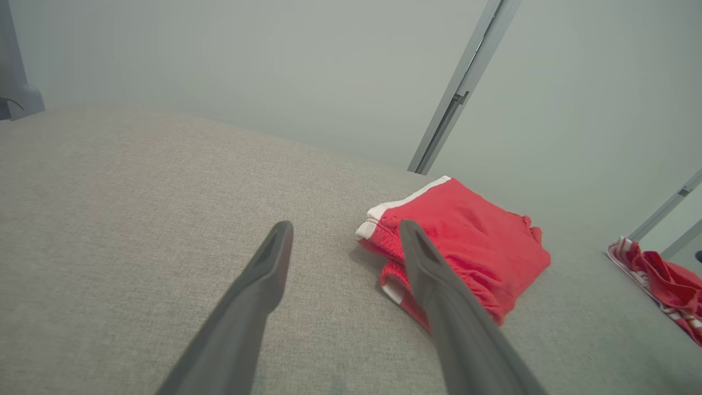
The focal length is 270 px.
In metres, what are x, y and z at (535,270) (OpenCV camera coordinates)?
(0.198, 0.066, 0.286)

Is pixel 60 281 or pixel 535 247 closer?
pixel 60 281

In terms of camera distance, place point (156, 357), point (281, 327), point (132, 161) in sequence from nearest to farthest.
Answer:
point (156, 357), point (281, 327), point (132, 161)

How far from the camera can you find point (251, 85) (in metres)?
0.630

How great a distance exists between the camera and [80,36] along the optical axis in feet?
1.746

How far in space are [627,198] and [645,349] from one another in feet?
3.214

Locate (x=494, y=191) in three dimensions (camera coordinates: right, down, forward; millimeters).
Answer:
(475, -57, 887)

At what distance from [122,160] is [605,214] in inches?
54.87

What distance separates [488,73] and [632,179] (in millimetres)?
709

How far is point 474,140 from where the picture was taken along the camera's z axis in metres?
0.781

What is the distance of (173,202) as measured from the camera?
0.233 m

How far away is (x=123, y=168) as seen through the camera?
0.252 metres

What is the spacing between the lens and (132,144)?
0.955 ft

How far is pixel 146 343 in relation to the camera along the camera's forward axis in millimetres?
147

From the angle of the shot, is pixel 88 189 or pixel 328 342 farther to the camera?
pixel 88 189

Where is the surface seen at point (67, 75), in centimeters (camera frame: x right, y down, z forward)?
(-63.5, -29.9, 57.2)

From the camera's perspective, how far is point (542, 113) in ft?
2.451

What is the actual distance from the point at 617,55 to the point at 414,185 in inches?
29.37

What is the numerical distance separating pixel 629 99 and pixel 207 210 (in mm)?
1102

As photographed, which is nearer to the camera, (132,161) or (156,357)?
(156,357)

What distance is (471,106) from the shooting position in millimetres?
726

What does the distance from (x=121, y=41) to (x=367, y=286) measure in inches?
28.66

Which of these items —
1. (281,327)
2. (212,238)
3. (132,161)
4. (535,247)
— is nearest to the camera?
(281,327)
